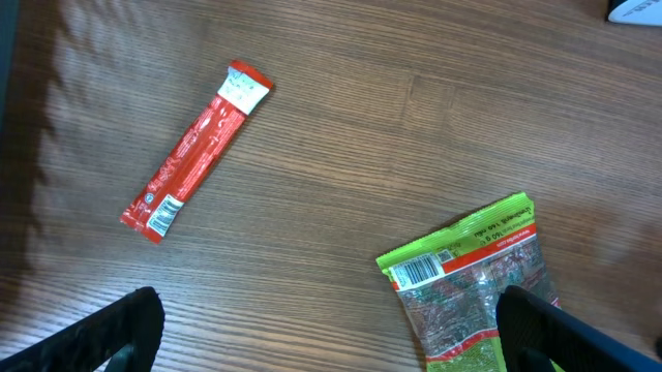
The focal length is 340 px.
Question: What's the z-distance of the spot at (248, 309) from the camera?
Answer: The spot at (248, 309) sits about 27.6 cm away.

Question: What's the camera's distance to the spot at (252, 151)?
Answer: 26.3 cm, roughly.

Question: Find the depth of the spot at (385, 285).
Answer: Looks like 28.7 cm.

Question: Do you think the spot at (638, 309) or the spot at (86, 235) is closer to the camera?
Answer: The spot at (86, 235) is closer.

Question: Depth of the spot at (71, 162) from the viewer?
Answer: It's 24.9 cm away.

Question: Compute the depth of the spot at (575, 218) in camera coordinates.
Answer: It's 30.1 cm away.

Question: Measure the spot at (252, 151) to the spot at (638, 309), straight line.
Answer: Somewhere around 38.8 cm.

